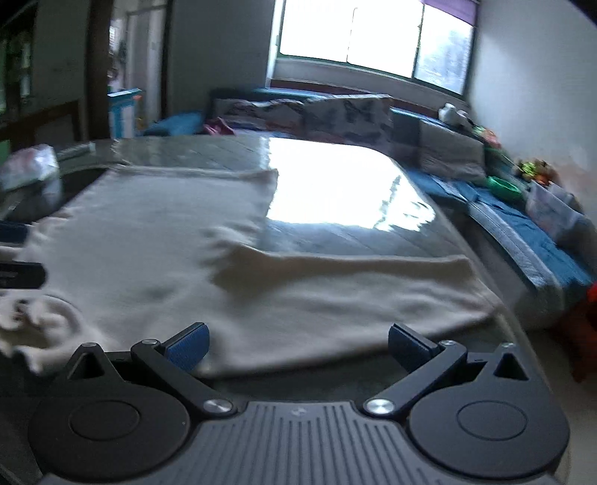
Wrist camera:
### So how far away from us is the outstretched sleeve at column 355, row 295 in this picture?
8.3 inches.

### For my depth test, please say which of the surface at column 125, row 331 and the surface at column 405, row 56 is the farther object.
The surface at column 405, row 56.

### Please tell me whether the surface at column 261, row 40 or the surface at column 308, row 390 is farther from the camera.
The surface at column 261, row 40.

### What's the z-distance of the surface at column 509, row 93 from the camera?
63.7 inches.

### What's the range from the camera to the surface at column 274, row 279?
8.3 inches.

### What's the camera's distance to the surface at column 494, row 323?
8.0 inches.

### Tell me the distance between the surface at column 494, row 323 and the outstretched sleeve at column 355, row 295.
5.5 inches.

